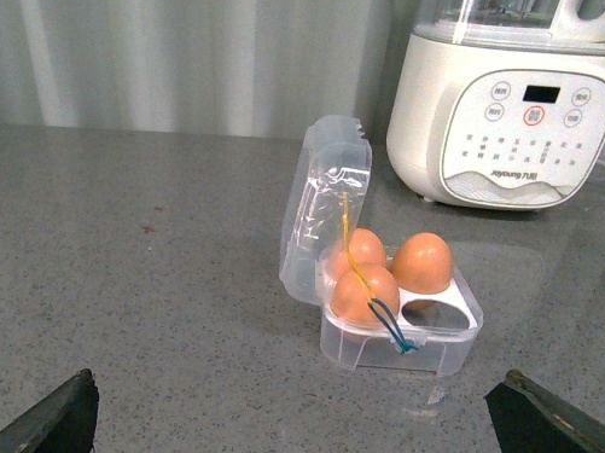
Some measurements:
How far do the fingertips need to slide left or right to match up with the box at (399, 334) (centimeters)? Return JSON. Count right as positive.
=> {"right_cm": 7.9}
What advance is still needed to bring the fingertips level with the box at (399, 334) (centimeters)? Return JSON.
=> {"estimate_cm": 15.5}
